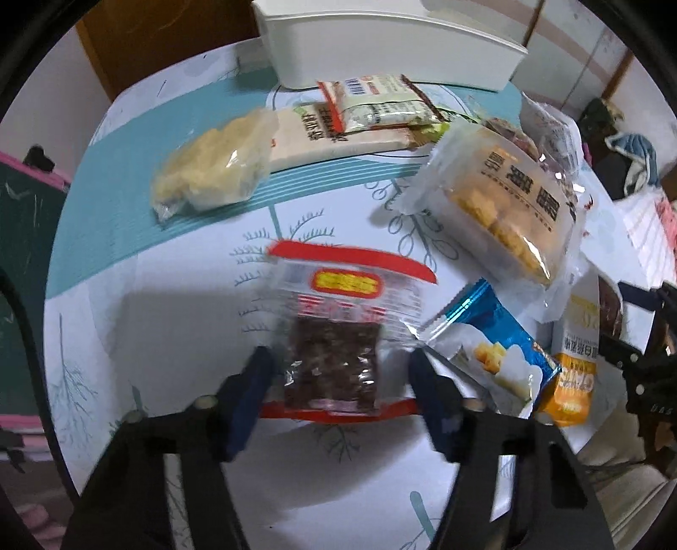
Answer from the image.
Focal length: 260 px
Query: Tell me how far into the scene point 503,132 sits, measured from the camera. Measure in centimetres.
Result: 14.7 cm.
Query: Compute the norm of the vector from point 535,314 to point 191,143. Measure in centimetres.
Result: 23.2 cm.
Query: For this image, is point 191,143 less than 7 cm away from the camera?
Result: No.
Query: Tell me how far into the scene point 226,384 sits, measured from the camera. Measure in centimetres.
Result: 8.1 cm.
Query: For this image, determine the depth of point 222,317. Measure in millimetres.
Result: 130 mm.
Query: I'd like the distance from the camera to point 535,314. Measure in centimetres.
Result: 11.6 cm.
